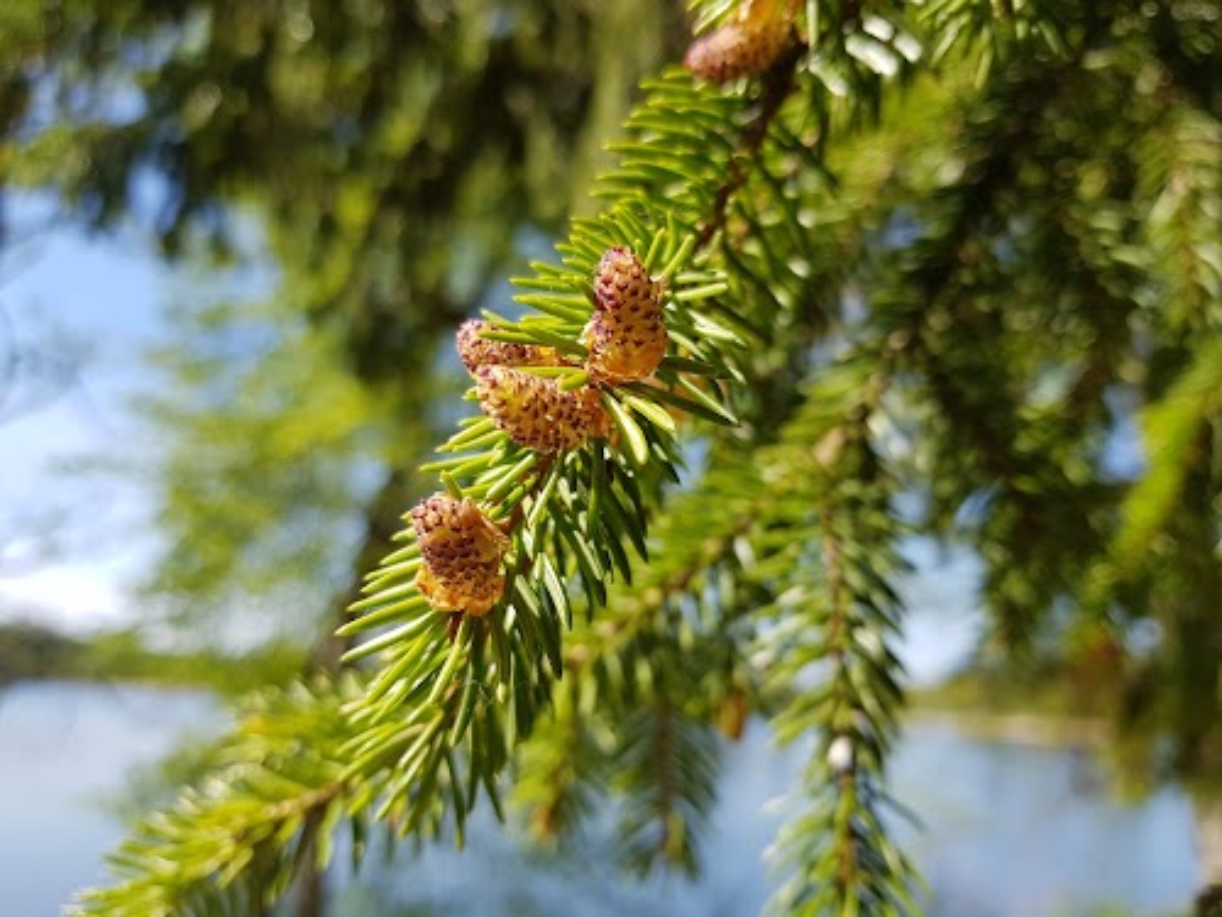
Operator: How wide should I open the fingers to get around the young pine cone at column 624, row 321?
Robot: 1.0 centimeters
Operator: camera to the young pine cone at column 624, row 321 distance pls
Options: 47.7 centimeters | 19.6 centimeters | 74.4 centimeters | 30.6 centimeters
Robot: 19.6 centimeters
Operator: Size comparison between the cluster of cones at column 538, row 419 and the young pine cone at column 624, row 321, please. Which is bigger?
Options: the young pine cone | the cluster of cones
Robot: the cluster of cones
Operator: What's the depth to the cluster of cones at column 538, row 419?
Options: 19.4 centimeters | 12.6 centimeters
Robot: 19.4 centimeters
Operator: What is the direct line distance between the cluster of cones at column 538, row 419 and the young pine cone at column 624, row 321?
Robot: 1.9 centimeters
